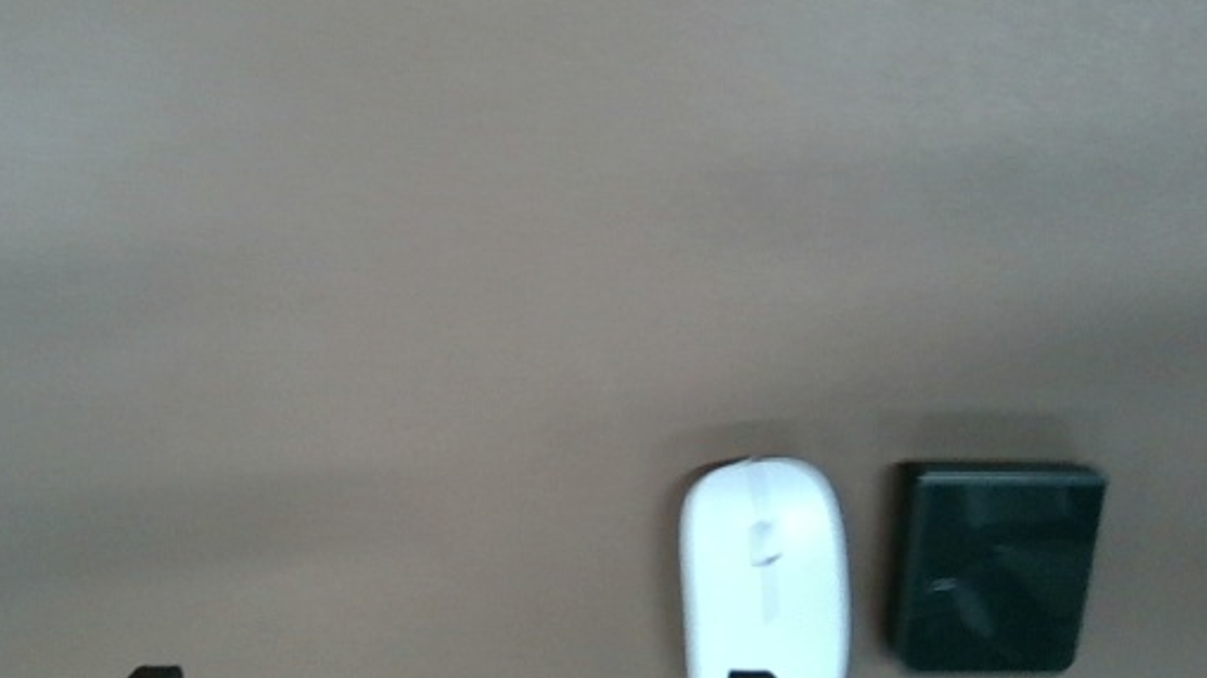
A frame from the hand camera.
Quick check: width of the phone? Give it in millimetres. It measures about 78 mm.
Tell me the distance from the viewpoint to the phone. Give it in millimetres. 348 mm or so.
Distance between the mouse at pixel (764, 589) and the phone at pixel (997, 567) please
Give it in millimetres. Roughly 94 mm.
